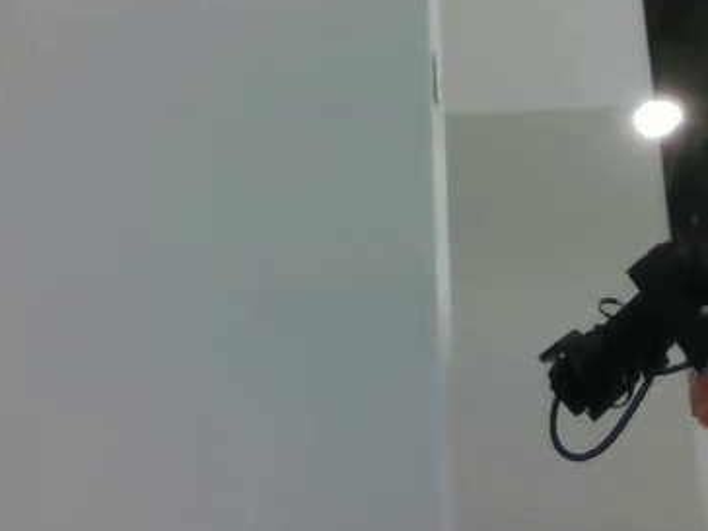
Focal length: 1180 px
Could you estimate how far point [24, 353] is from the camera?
86.2 cm
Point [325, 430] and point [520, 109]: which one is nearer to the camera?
point [325, 430]
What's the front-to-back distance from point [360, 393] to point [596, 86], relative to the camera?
122.5 cm
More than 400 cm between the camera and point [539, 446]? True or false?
false
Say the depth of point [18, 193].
91.1 cm
